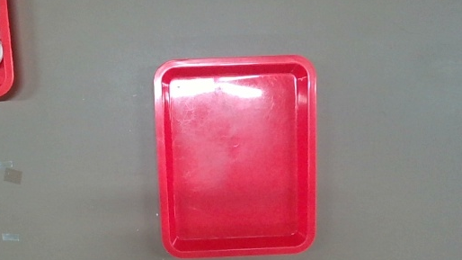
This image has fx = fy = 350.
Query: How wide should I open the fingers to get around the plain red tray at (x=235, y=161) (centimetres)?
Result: Around 26.8 centimetres.
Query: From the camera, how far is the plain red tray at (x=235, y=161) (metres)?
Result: Around 0.609 metres.
